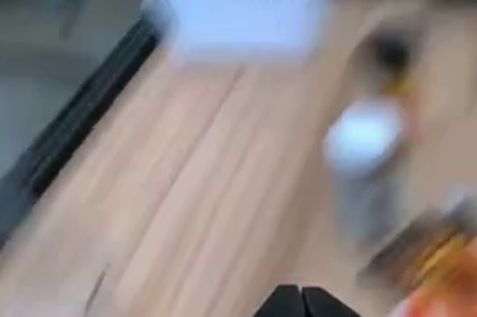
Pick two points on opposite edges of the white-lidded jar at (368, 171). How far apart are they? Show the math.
Actual size ~ 4.8 cm
Edges: (332, 171), (400, 171)
Size in pixels = 400 - 332 = 68 px
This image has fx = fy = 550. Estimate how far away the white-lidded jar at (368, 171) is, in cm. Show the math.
Depth = focal length * actual size / size in pixels = 550 * 4.8 / 68 = 38.8 cm
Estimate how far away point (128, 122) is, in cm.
60.5
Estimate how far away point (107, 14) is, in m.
2.48
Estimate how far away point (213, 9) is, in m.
0.59
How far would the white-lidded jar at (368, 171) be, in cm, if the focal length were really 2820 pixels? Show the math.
Depth = focal length * actual size / size in pixels = 2820 * 4.8 / 68 = 199.1 cm
